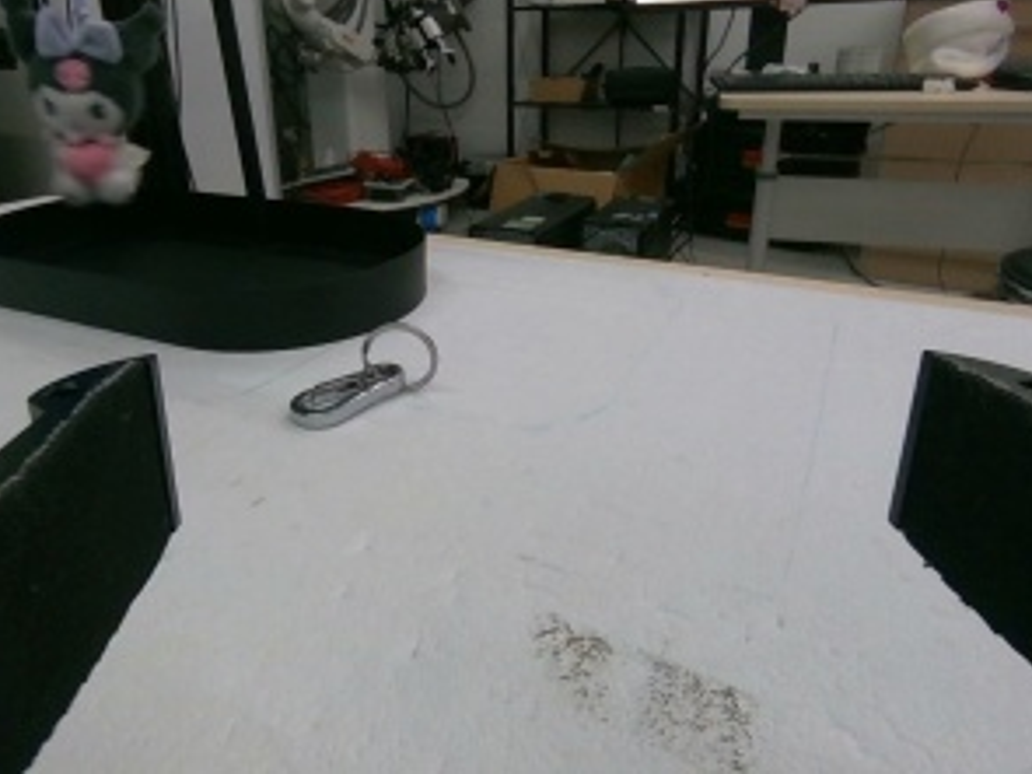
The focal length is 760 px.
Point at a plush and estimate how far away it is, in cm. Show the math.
Location: (89, 57)
Edges: (62, 193), (82, 9)
Size in pixels = √((82 − 62)² + (193 − 9)²) = 185 px
True size ≈ 11.2 cm
Distance = focal length × true size ÷ size in pixels = 760 × 11.2 ÷ 185 = 46.0 cm
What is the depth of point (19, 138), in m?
2.16
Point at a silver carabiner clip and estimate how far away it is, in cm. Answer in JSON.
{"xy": [362, 390], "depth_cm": 28.8}
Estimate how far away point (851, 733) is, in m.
0.15
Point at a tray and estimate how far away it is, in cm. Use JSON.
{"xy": [201, 271], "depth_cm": 46.1}
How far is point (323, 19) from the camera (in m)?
2.72
